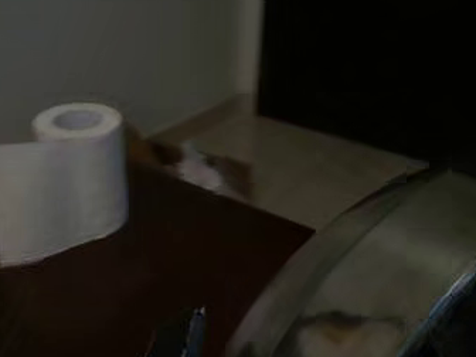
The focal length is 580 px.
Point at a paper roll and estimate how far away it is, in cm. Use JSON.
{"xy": [57, 187], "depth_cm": 42.6}
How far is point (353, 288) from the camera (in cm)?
7.9
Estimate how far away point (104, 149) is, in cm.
43.8
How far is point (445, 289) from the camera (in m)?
0.071
